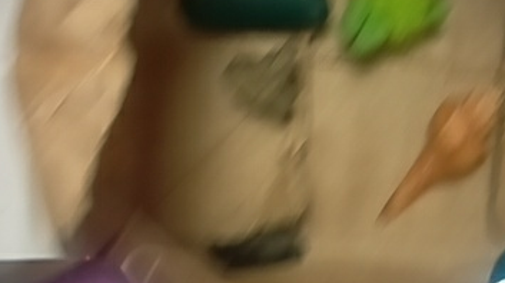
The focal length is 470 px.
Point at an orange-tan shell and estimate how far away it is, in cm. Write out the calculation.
Position in the image: (452, 149)
Endpoints: (424, 147), (471, 173)
Span in the image = √((471 - 424)² + (173 - 147)²) = 54 px
Real span ≈ 2.7 cm
Distance from the camera = focal length × real span / span in the image = 470 × 2.7 / 54 = 23.5 cm
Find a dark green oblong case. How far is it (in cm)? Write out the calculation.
Position in the image: (255, 3)
Endpoints: (180, 8), (328, 1)
Span in the image = √((328 - 180)² + (8 - 1)²) = 148 px
Real span ≈ 7.1 cm
Distance from the camera = focal length × real span / span in the image = 470 × 7.1 / 148 = 22.5 cm
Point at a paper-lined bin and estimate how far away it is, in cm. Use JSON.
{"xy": [77, 59], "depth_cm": 13.5}
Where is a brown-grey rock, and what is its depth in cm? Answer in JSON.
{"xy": [266, 79], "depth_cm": 21.5}
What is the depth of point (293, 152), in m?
0.24
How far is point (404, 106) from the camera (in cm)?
24.1
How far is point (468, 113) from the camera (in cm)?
22.2
